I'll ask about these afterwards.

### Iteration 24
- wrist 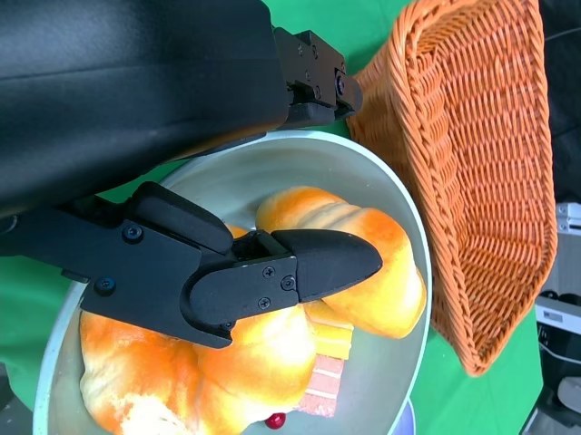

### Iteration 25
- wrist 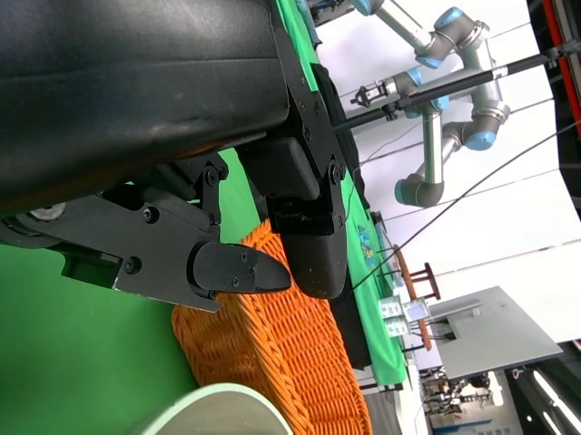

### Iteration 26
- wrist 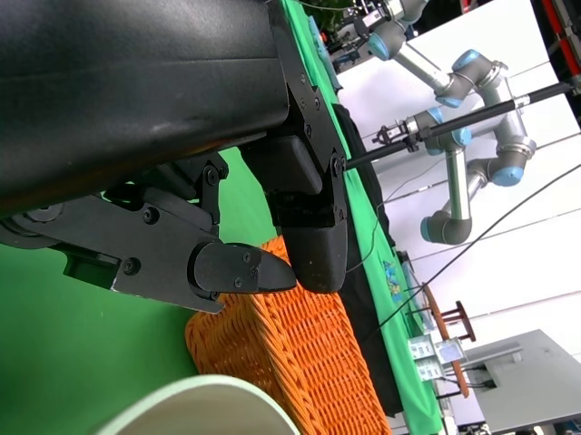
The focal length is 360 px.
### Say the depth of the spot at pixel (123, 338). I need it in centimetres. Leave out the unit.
21.7

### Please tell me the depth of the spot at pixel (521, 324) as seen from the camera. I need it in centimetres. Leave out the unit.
187.9

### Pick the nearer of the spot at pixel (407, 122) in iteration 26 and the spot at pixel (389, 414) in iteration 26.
spot at pixel (389, 414) in iteration 26

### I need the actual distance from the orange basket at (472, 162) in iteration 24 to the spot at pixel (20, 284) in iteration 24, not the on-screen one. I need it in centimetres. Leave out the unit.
37.9

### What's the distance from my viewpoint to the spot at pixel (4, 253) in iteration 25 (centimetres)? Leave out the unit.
17.9

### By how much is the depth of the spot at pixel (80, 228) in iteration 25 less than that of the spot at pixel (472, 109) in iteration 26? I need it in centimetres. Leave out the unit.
151.4

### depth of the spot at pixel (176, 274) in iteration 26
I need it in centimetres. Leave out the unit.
10.3

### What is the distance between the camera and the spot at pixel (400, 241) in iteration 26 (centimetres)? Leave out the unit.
197.1

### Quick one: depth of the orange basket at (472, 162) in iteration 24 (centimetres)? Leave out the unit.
36.1

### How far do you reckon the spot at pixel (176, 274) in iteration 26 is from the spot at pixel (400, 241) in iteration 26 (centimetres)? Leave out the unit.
196.9

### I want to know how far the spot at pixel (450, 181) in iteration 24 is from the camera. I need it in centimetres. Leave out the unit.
36.5

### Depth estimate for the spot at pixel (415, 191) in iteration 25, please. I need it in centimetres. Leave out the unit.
149.2

